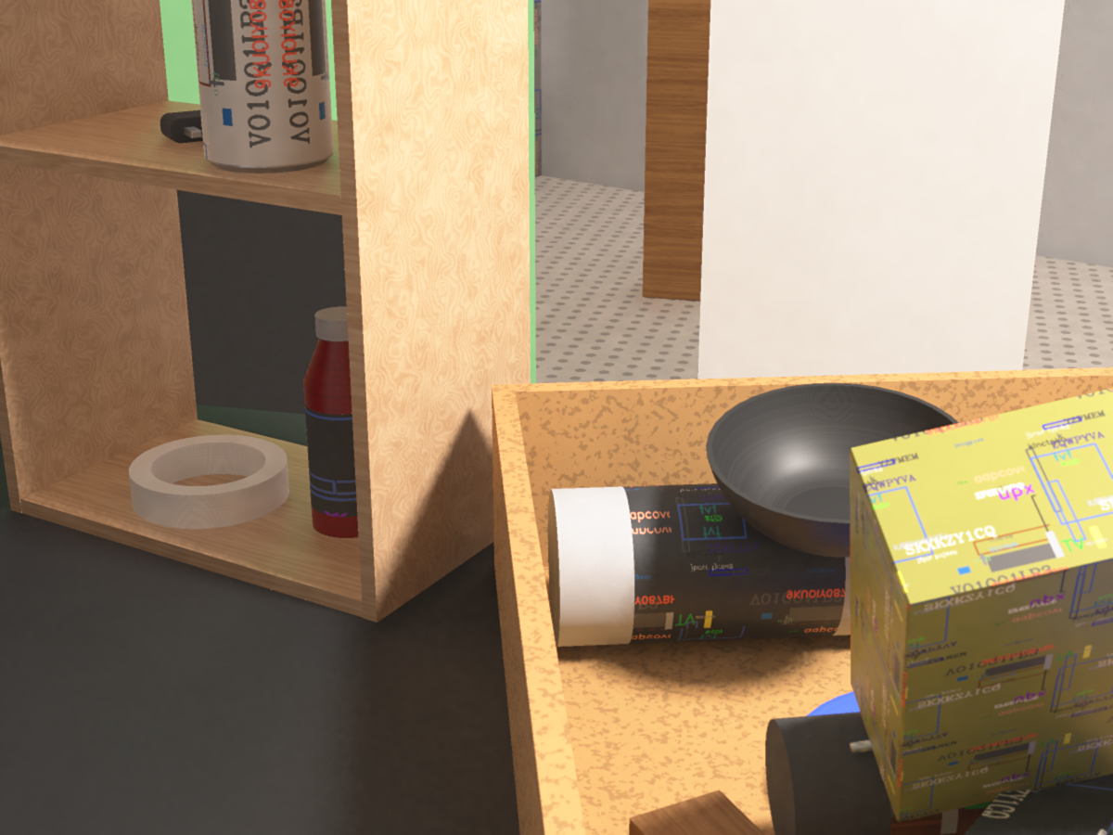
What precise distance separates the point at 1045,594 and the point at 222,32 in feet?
1.81

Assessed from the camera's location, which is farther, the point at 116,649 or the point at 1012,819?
the point at 116,649

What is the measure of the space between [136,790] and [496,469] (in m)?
0.27

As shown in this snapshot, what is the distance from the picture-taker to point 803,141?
1.95m

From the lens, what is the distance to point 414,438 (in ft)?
2.97

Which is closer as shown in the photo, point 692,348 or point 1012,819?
point 1012,819

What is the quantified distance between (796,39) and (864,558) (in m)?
1.46

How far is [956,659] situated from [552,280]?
323.1cm

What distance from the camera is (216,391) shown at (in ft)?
7.37

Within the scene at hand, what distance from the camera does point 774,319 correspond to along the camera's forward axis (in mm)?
2038

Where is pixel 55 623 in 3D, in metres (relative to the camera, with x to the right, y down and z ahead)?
(-0.293, 0.120, 0.908)

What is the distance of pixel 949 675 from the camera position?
0.53 meters

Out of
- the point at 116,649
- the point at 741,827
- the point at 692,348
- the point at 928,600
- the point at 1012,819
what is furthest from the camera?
the point at 692,348

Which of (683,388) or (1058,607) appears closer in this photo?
(1058,607)

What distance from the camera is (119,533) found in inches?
39.58

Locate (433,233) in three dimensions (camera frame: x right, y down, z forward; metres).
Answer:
(-0.070, -0.105, 0.885)

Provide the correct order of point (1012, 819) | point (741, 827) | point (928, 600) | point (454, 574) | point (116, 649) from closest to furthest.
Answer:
point (928, 600), point (1012, 819), point (741, 827), point (116, 649), point (454, 574)

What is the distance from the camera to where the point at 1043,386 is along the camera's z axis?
0.95 meters

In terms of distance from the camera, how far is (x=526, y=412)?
931 millimetres

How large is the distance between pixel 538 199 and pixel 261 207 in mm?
2432

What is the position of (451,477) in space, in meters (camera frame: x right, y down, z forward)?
(-0.064, 0.037, 0.950)

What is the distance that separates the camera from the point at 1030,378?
3.114 feet

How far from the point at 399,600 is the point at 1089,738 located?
44.8cm
